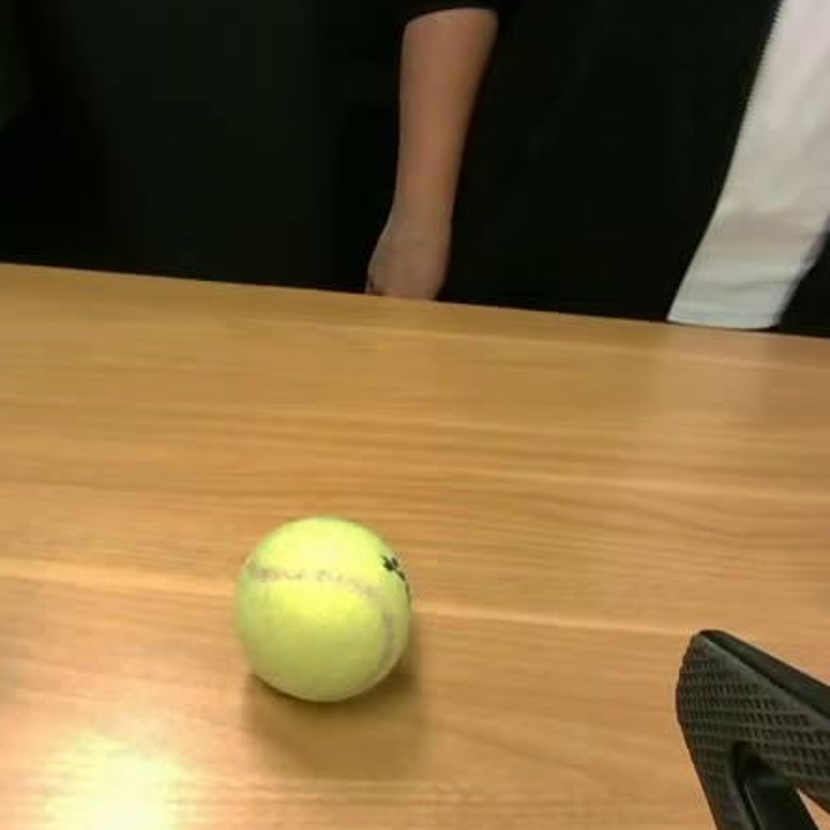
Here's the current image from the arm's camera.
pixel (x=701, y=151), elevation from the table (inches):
5.2
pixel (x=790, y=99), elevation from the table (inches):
6.8
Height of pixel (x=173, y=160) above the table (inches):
3.3
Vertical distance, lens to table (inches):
9.0
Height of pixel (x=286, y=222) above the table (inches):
1.6
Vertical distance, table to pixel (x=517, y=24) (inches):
8.1
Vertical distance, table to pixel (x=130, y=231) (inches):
0.8
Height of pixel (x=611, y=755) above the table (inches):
0.0
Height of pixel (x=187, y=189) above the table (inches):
2.4
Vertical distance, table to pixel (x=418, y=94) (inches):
5.9
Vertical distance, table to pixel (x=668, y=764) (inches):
0.0
